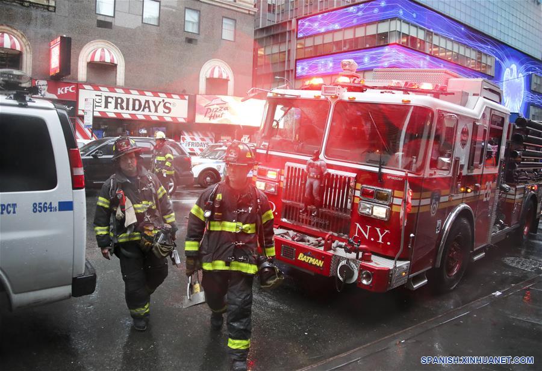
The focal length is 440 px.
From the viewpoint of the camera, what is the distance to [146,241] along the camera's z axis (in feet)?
13.7

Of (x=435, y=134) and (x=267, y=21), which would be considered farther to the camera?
(x=267, y=21)

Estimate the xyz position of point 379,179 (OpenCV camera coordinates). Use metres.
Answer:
(1.18, -0.07, 4.79)

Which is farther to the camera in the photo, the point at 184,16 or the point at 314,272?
the point at 184,16

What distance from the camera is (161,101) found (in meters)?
23.1

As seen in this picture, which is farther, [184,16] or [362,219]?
[184,16]

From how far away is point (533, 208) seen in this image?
933 centimetres

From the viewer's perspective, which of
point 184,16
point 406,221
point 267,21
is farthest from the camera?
point 267,21

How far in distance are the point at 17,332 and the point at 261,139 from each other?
3.69m

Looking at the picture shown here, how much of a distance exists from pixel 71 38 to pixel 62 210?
66.6 feet

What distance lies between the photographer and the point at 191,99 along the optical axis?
80.0 feet

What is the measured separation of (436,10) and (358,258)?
40.2 meters

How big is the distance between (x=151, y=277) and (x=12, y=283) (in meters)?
1.29

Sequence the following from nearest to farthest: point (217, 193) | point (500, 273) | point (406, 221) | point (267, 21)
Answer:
point (217, 193) < point (406, 221) < point (500, 273) < point (267, 21)

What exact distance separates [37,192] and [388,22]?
35563 millimetres

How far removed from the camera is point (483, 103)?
601 cm

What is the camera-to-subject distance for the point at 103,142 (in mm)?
12109

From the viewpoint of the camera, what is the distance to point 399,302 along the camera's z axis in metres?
5.62

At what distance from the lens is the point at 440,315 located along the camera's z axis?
5230mm

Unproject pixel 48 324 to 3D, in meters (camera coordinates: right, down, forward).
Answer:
(-2.18, 1.36, 4.30)

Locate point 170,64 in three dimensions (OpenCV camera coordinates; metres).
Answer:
(-5.51, -6.63, 23.97)

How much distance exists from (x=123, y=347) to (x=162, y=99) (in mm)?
20517

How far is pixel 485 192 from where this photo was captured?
648cm
